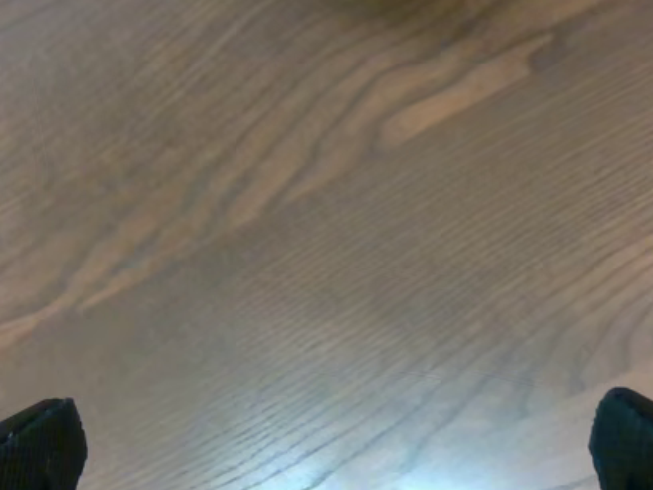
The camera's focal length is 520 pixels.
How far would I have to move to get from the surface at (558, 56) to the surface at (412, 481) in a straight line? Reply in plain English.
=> The distance is about 27 cm.
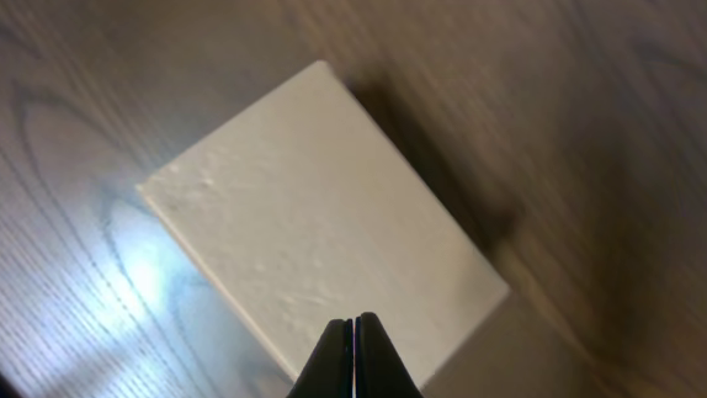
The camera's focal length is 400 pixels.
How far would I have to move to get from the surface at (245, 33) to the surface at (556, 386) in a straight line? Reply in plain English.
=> The distance is about 43 cm.
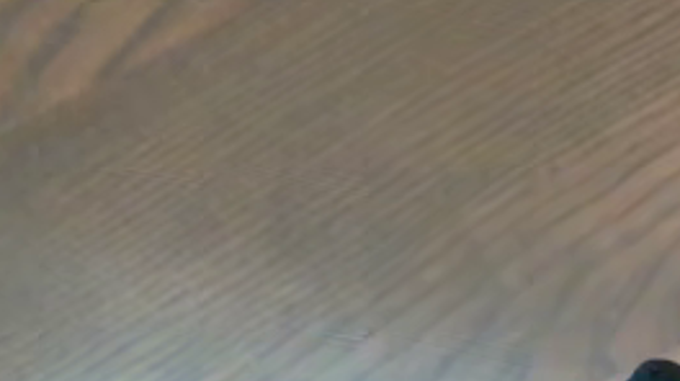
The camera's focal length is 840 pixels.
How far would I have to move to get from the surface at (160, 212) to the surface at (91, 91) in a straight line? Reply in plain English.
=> The distance is about 5 cm.
